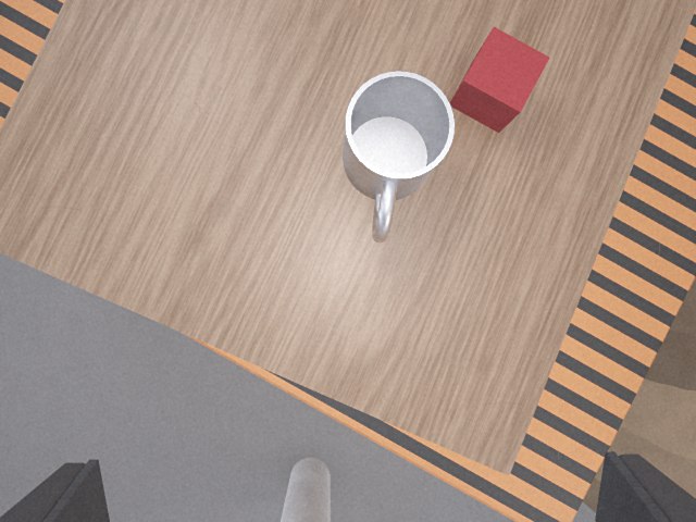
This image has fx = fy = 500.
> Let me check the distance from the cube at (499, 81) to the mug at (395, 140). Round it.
Approximately 3 in
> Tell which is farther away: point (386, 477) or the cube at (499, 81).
Point (386, 477)
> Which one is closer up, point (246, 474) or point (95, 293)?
Point (95, 293)
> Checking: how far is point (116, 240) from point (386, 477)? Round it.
Approximately 38 in
